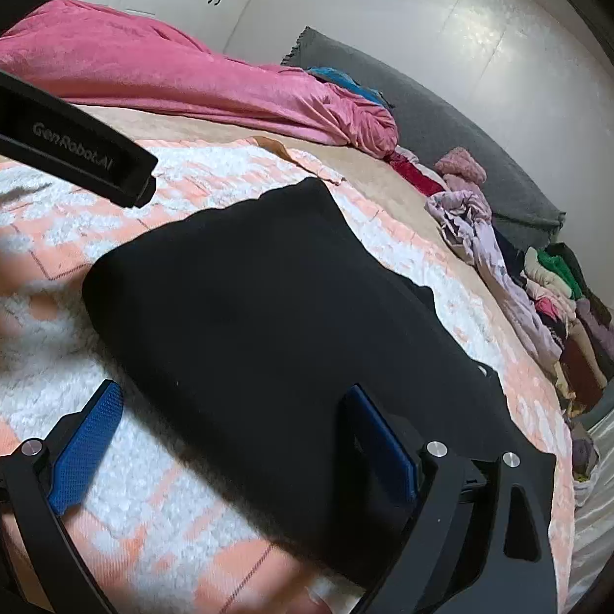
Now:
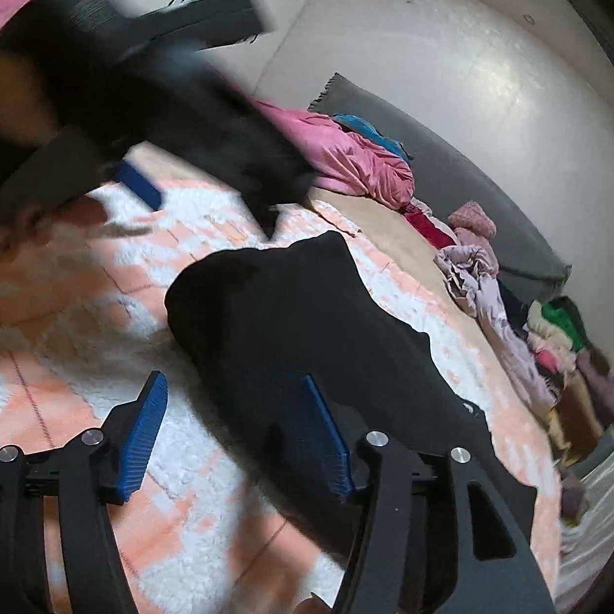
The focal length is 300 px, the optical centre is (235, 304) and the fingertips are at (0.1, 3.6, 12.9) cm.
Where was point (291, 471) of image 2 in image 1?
[273, 483]
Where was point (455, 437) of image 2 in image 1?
[474, 410]
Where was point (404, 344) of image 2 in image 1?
[408, 304]
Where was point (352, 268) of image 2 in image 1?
[340, 219]
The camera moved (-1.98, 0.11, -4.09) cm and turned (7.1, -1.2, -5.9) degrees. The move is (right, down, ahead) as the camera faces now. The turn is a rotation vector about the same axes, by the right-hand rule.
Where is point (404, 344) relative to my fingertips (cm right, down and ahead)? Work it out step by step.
In image 1: (408, 304)
Lens distortion: too large to triangulate
Depth ~ 23.5 cm
Right of the camera ~ 15.0 cm
Down from the camera ~ 3.6 cm
Offset = (right, down, depth) - fingertips = (15.0, 3.6, 23.5) - (0.1, 3.6, 12.9) = (14.9, 0.0, 10.6) cm
Is that point where the fingertips would close? no
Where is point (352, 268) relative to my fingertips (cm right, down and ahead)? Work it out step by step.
In image 1: (340, 219)
Lens distortion: small
With the camera's turn undone = (340, 219) rotated by (-7.1, 1.2, 5.9) degrees = (351, 269)
Parallax in x = 351 - 352 = -1 px, too small to triangulate
Depth ~ 27.5 cm
Right of the camera ~ 11.4 cm
Down from the camera ~ -3.5 cm
Offset = (right, down, depth) - fingertips = (11.4, -3.5, 27.5) - (0.1, 3.6, 12.9) = (11.3, -7.1, 14.6) cm
Is that point where the fingertips would close? no
